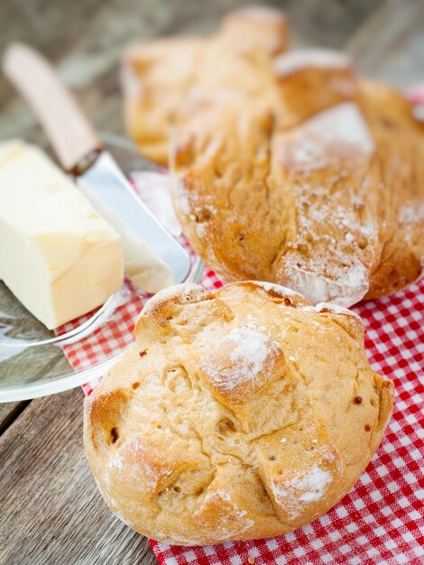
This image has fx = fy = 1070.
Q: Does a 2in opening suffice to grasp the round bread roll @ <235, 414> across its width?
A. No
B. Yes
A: A. No
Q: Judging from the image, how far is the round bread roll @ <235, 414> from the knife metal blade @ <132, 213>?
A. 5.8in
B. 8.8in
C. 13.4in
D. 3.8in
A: A. 5.8in
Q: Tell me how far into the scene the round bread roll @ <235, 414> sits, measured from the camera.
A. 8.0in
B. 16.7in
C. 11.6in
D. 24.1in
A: B. 16.7in
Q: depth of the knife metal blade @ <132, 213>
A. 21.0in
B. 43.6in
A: A. 21.0in
